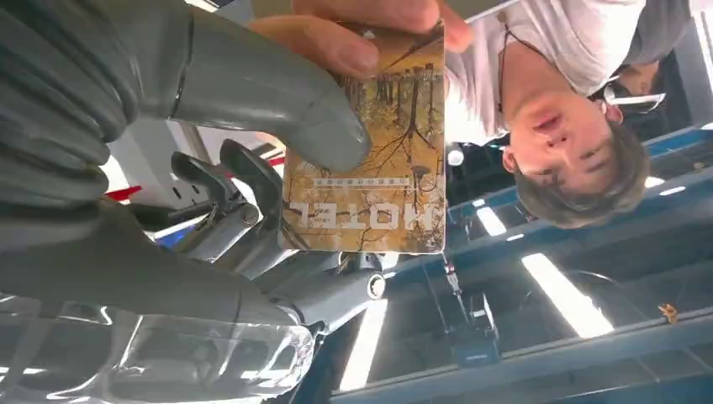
<question>Okay, how far behind the surface at (x=171, y=206) does the surface at (x=425, y=386) sit (m)? No need to be exact. Format: JSON</question>
<answer>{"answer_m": 1.1}</answer>
<question>Okay, how far behind the surface at (x=136, y=157) does the surface at (x=632, y=347) sit (m)? No need to be exact. Format: JSON</question>
<answer>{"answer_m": 0.9}</answer>
<question>Okay, how far behind the surface at (x=137, y=147) does the surface at (x=446, y=384) sit (m)? No need to be exact. Format: JSON</question>
<answer>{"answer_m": 1.1}</answer>
<question>Tell me the distance between the surface at (x=136, y=157) and the surface at (x=425, y=386). In m, please. No need to be exact. Format: JSON</question>
<answer>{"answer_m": 2.2}</answer>
<question>Quick one: depth of the surface at (x=199, y=199) (m)? No need to be exact. Format: JSON</question>
<answer>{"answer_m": 1.4}</answer>
